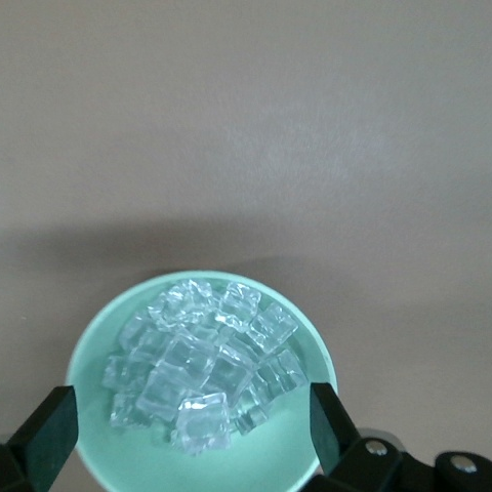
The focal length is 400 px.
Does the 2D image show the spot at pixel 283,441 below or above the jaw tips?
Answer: below
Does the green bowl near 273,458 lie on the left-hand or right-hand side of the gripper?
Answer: right
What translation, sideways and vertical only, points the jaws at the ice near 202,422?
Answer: right: 0.1 centimetres; down: 4.8 centimetres
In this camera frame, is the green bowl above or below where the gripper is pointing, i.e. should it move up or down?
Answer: down
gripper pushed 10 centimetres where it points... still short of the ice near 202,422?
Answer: no
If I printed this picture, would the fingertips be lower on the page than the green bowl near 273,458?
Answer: no
